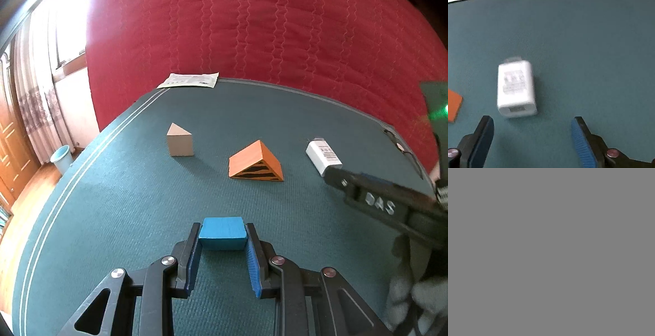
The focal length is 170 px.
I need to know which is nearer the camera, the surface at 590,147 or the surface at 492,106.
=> the surface at 590,147
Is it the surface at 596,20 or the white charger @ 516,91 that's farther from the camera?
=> the surface at 596,20
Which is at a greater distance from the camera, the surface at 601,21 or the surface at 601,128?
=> the surface at 601,21
